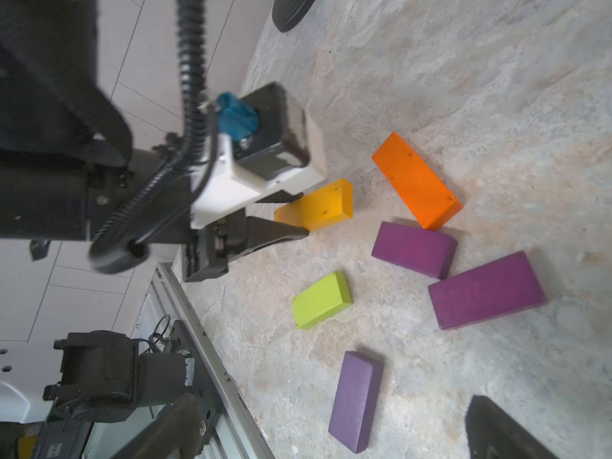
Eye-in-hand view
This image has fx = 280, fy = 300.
Q: Which is the more faraway one, the purple block seen at x=498, y=289 or the green block seen at x=324, y=299?
A: the green block
Q: Tell me how wide the green block seen at x=324, y=299 is. Answer in inches.
A: 1.3 in
Q: I'd like to know the distance between the orange block seen at x=433, y=203 and the purple block seen at x=498, y=289. Answer in inches.
A: 2.8 in
